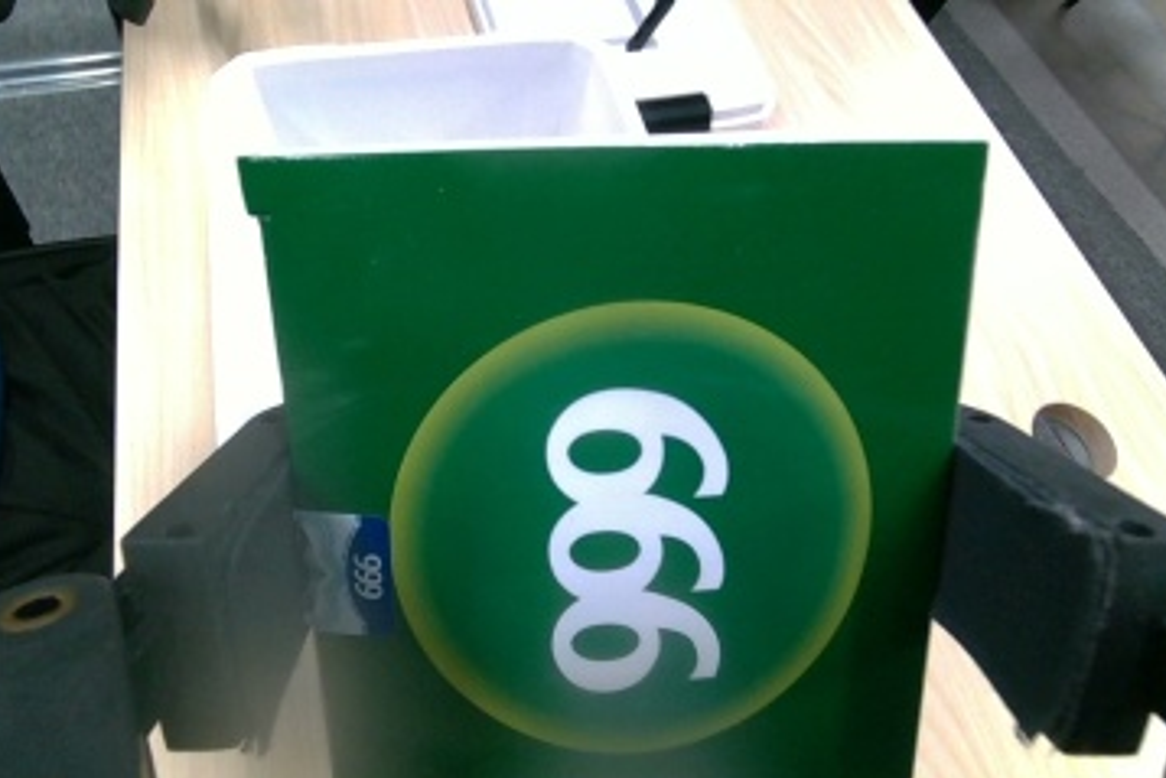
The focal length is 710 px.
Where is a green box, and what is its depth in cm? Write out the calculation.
Position in the image: (620, 340)
Opposite edges: (294, 460), (949, 460)
Size in the image = 949 - 294 = 655 px
Real size ≈ 7.3 cm
Depth = focal length * real size / size in the image = 710 * 7.3 / 655 = 7.9 cm
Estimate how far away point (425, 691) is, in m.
0.085
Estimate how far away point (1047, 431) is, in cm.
40.2
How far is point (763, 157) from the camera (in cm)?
6.8
